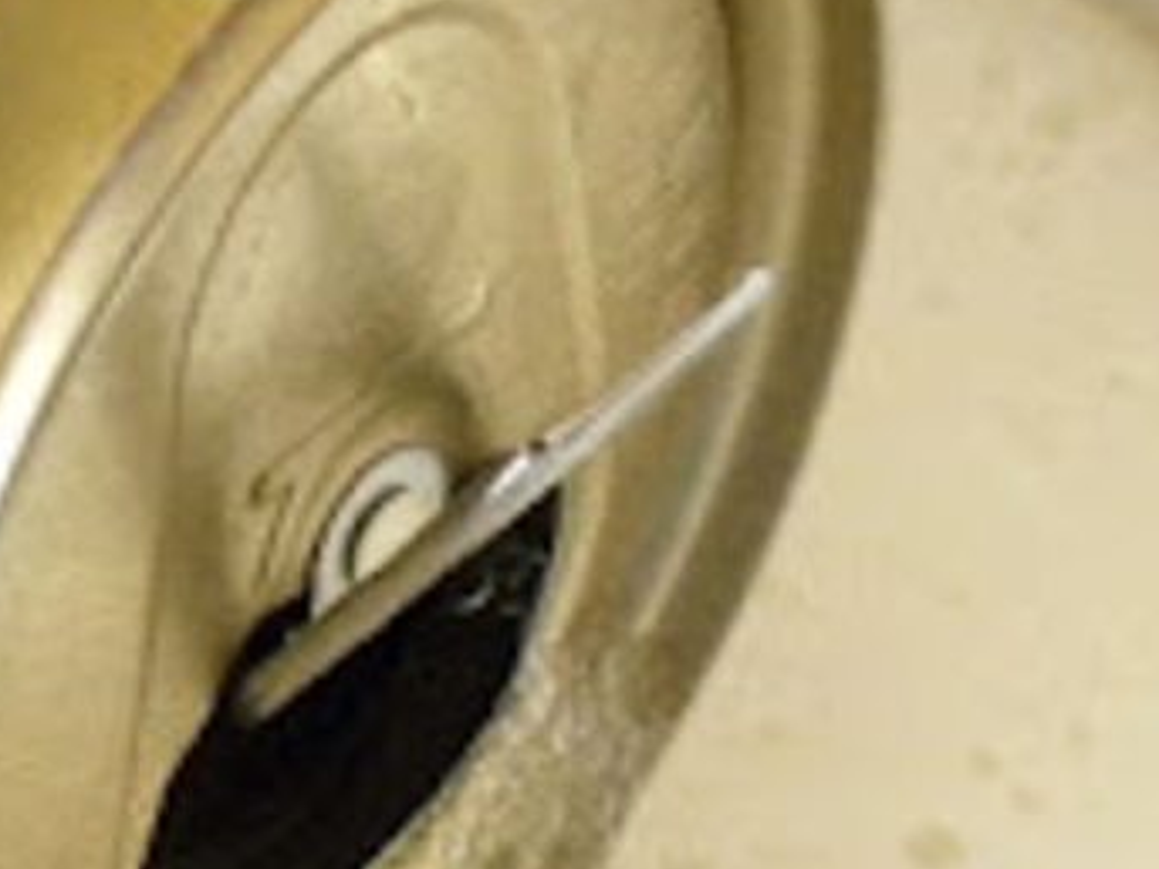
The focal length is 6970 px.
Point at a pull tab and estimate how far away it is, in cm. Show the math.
Location: (488, 508)
Edge pixels: (241, 715), (772, 278)
Apparent span = sqrt((772 - 241)^2 + (715 - 278)^2) = 688 px
True span: about 2.3 cm
Distance from the camera = focal length * true span / apparent span = 6970 * 2.3 / 688 = 23.3 cm
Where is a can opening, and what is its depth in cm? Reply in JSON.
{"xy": [332, 759], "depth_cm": 25.0}
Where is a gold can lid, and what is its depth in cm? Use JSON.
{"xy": [363, 505], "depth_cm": 23.6}
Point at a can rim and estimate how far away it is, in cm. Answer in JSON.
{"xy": [92, 289], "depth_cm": 21.1}
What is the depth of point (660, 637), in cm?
26.7
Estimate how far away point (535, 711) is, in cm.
26.0
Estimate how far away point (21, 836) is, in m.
0.232
